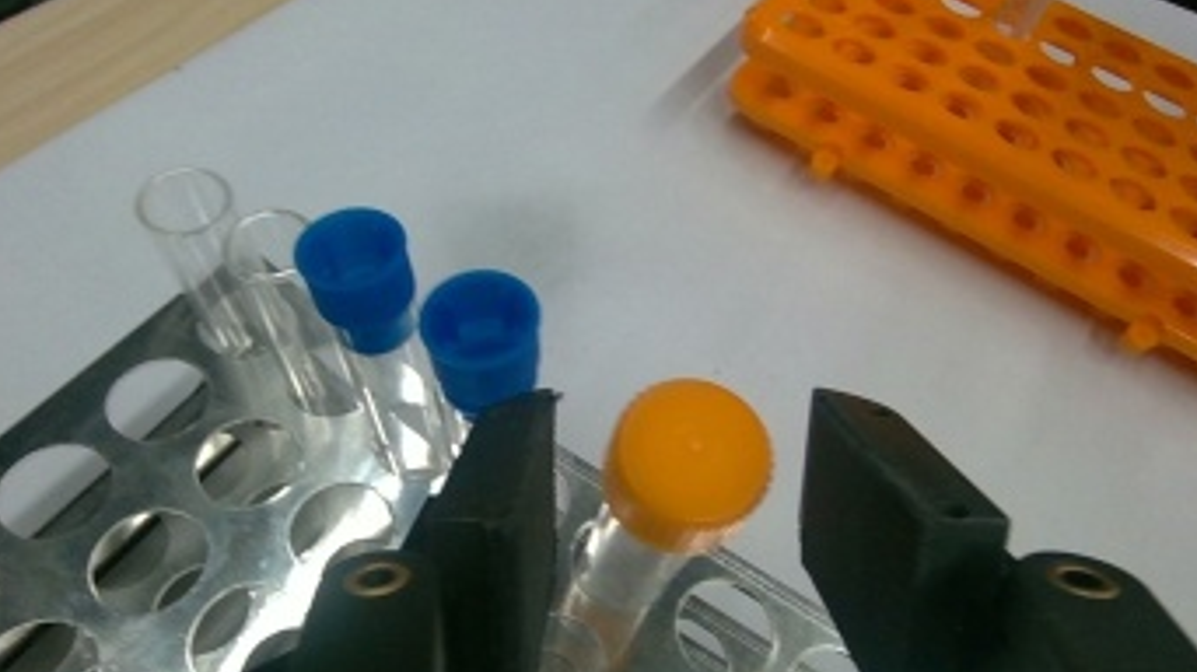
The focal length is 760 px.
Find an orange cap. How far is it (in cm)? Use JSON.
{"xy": [687, 467], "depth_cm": 9.2}
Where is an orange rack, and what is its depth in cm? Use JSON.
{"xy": [1135, 180], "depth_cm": 27.1}
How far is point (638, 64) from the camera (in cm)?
34.1
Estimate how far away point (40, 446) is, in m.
0.140
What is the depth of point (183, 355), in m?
0.154
